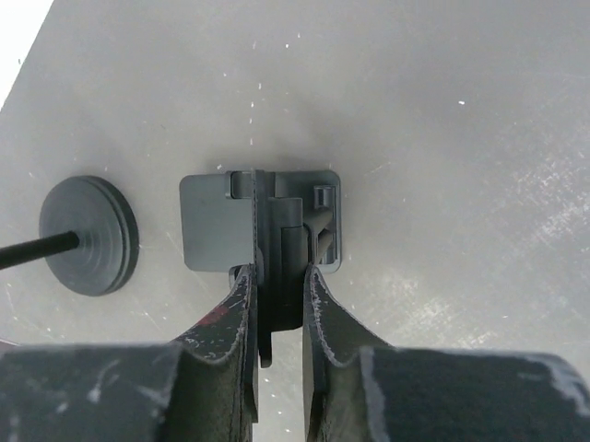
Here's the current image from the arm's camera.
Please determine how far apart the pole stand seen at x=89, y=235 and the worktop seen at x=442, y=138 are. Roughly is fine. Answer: 0.29 m
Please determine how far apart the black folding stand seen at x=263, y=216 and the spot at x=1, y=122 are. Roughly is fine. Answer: 0.39 m
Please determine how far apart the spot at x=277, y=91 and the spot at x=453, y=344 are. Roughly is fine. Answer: 0.21 m
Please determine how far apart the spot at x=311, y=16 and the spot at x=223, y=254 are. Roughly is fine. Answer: 0.17 m
